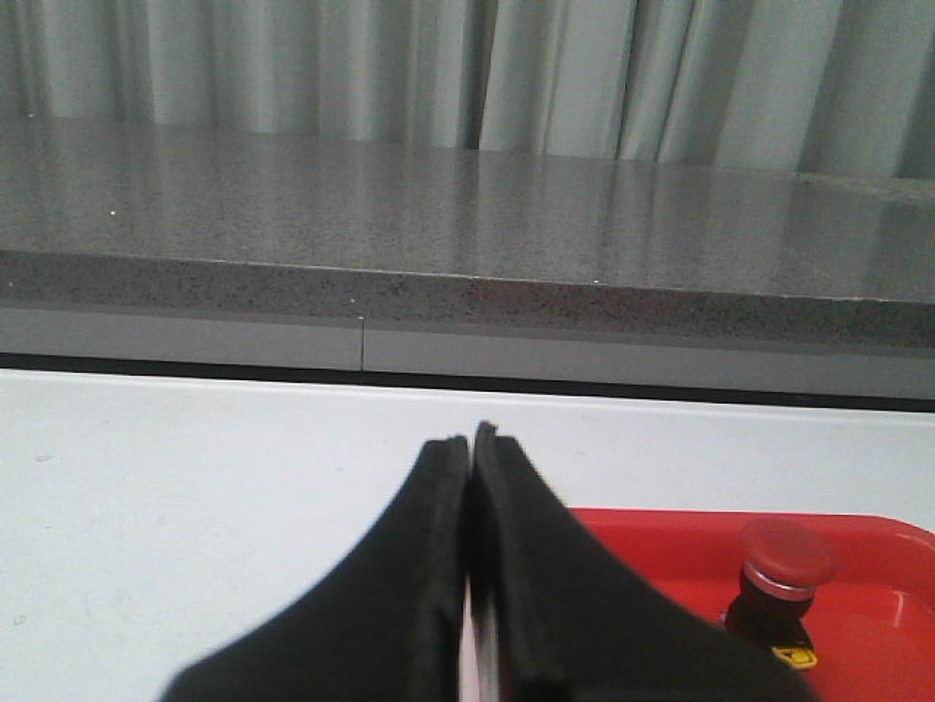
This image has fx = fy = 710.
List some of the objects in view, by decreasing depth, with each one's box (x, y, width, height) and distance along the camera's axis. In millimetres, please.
1. gray curtain: [0, 0, 935, 178], 1185 mm
2. red plastic tray: [574, 509, 361, 193], 372 mm

